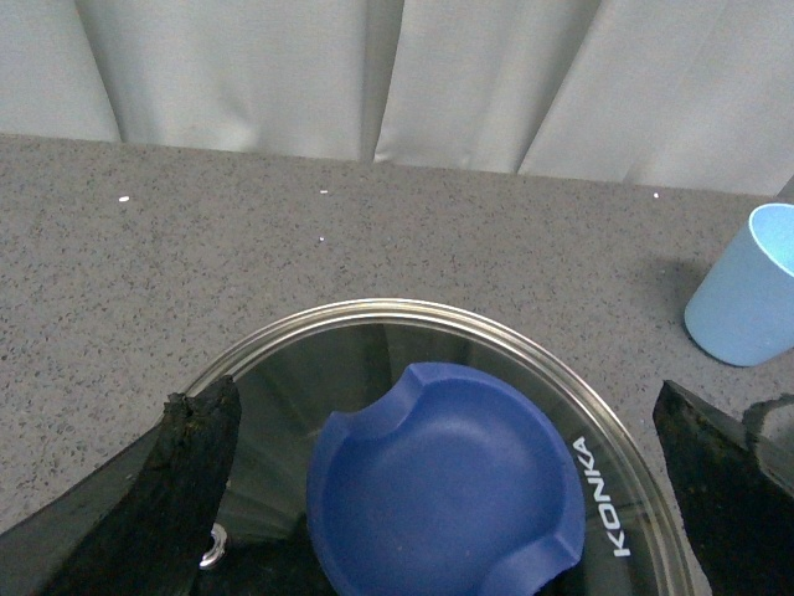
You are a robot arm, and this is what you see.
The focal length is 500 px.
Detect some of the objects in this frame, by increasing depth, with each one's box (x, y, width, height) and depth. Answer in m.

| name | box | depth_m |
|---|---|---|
| blue plastic cap | [308, 363, 276, 233] | 0.108 |
| light blue cup | [685, 204, 109, 162] | 0.291 |
| white curtain | [0, 0, 794, 195] | 0.380 |

